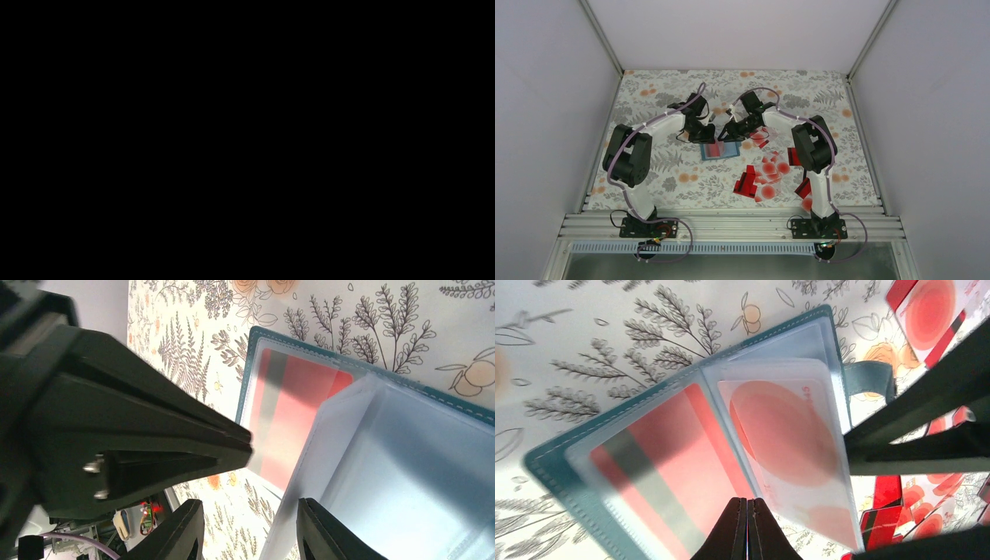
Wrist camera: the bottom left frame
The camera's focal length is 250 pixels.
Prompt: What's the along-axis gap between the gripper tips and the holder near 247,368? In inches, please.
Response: That'd be 4.8 inches.

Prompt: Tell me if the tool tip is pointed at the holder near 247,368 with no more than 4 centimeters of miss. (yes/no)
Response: yes

